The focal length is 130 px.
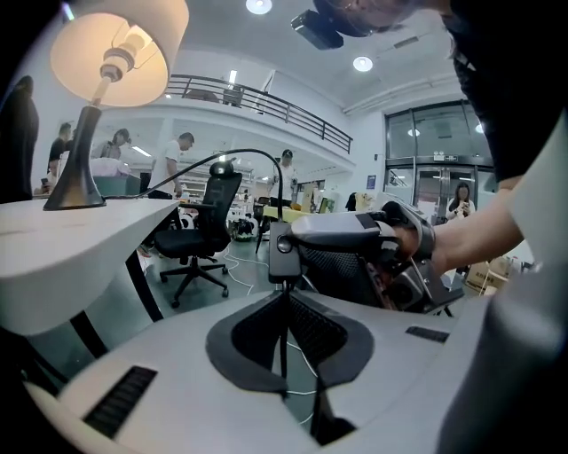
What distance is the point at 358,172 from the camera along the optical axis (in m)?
3.98

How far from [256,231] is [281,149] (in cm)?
240.1

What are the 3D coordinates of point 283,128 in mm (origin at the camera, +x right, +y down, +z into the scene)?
(-21, -2323, 2758)

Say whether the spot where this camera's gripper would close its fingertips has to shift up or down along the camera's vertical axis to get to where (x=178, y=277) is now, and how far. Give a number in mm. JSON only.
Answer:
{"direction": "down", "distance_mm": 436}

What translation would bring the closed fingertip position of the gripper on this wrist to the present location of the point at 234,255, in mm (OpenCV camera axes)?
(-709, 365, 1696)

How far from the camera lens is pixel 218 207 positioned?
1041mm

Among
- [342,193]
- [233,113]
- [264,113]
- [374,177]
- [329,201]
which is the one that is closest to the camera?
[329,201]

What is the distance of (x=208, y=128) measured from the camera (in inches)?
92.87

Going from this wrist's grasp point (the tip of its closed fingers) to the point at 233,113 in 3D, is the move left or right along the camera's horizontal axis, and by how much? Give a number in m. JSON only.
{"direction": "left", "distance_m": 1.063}

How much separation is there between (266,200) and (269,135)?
61.43 inches

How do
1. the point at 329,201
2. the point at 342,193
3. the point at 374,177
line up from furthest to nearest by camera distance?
the point at 342,193, the point at 374,177, the point at 329,201

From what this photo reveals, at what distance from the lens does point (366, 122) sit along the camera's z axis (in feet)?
11.56

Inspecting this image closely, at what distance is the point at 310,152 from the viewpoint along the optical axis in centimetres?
336.2

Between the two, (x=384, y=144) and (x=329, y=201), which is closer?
(x=329, y=201)

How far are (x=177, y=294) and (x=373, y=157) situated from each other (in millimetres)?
5223

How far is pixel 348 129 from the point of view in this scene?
4.05 meters

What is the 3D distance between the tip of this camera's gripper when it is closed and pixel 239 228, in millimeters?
2454

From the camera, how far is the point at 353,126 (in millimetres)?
3953

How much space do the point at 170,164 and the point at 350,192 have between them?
4.77 meters

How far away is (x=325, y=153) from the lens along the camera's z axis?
11.573ft

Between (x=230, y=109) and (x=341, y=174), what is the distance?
4106 mm

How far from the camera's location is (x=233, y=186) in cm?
103.6

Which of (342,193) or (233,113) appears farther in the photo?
(342,193)

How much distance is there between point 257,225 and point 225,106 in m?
2.68

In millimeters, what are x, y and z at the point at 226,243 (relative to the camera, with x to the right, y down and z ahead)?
(-487, 146, 1078)

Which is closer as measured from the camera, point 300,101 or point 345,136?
point 300,101

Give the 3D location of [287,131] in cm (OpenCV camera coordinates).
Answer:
(8.5, -228.2, 284.0)
